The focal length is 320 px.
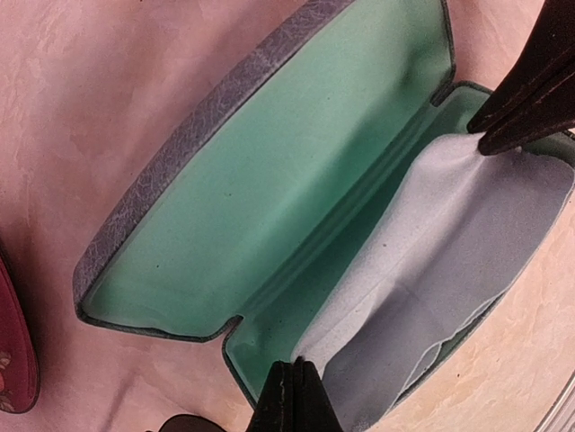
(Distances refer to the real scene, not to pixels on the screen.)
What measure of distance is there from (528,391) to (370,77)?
0.738 ft

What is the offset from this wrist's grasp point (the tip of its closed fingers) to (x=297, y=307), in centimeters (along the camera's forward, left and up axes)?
(3.1, -0.3, 1.4)

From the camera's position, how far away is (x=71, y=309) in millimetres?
140

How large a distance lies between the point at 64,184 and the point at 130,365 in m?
0.101

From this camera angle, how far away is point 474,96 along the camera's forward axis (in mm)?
112

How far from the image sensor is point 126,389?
5.76 inches

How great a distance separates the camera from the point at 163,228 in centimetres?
9.2

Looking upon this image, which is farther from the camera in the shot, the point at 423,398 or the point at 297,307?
the point at 423,398

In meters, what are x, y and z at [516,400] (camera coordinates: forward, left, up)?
(0.152, -0.156, -0.125)

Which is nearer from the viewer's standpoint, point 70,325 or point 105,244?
point 105,244

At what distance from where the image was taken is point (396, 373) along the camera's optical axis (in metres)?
0.091

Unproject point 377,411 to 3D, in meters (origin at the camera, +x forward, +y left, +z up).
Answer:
(0.089, -0.030, -0.064)

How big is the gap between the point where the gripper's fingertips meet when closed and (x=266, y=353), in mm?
34

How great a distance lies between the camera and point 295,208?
4.71 inches

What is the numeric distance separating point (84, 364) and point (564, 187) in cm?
24.3

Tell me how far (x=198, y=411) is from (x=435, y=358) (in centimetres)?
13.0

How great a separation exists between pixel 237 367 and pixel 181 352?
38 millimetres

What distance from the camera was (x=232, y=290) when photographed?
0.410 feet

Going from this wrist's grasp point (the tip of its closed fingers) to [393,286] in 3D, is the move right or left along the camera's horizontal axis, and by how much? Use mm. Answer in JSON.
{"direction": "right", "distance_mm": 36}

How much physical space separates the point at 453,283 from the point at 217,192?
8.3 centimetres

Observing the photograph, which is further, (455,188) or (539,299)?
(539,299)

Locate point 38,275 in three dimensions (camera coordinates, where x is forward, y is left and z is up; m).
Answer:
(0.138, 0.141, -0.033)

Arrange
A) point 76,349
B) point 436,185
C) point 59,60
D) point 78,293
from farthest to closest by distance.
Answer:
point 76,349, point 59,60, point 436,185, point 78,293

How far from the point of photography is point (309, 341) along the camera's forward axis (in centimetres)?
10.2

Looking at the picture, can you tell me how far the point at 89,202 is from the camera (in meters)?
0.133

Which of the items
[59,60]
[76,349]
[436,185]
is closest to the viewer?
[436,185]

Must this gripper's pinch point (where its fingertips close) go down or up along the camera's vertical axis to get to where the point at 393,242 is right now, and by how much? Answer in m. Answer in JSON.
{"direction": "up", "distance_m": 0.042}
